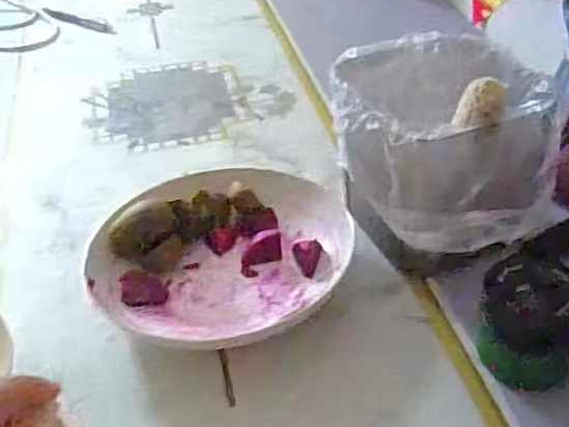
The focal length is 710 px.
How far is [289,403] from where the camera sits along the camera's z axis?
0.50 metres

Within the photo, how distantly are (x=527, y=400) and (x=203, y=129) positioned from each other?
0.47 m

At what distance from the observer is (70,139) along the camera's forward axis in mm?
797

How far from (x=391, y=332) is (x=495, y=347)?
0.09 meters

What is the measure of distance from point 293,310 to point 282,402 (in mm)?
76

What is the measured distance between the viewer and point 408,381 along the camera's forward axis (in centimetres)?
50.4

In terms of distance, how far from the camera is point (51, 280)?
619 mm

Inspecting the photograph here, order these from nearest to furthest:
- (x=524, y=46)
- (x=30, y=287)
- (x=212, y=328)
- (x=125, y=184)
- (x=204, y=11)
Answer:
1. (x=212, y=328)
2. (x=30, y=287)
3. (x=125, y=184)
4. (x=524, y=46)
5. (x=204, y=11)

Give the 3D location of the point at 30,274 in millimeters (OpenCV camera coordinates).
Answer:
(-204, 50, 628)

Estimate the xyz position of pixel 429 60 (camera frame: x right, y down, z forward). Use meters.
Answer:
(0.127, -0.133, 0.596)

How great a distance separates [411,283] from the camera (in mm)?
581

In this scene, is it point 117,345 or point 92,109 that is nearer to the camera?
point 117,345

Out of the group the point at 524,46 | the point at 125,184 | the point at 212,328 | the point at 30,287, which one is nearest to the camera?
the point at 212,328

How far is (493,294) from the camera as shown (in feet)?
1.64

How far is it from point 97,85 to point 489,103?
0.55 meters

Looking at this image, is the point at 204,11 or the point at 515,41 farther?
the point at 204,11

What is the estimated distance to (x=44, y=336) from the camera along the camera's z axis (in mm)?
568

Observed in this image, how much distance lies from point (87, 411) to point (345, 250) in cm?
21.8

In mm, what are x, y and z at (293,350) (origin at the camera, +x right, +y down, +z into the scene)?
(10, 103, 541)

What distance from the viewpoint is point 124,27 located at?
3.368ft

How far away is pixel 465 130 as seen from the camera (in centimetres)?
48.6

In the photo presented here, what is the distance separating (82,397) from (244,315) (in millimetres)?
123

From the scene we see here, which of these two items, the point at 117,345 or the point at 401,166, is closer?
the point at 401,166
